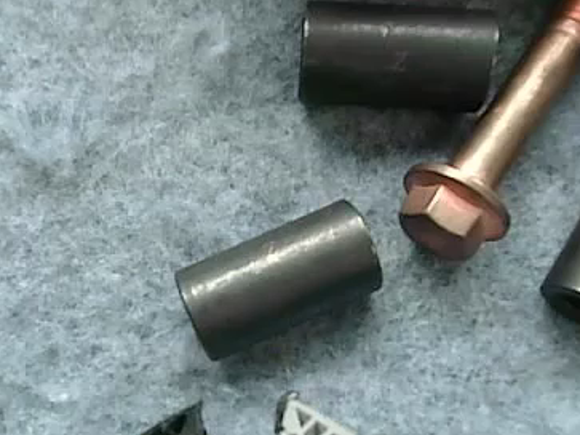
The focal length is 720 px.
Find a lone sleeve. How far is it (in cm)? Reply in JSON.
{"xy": [278, 277], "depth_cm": 12.5}
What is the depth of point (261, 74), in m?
0.144
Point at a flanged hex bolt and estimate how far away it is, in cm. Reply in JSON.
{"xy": [454, 211], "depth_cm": 12.4}
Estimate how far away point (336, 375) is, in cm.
13.7
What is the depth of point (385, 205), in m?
0.140
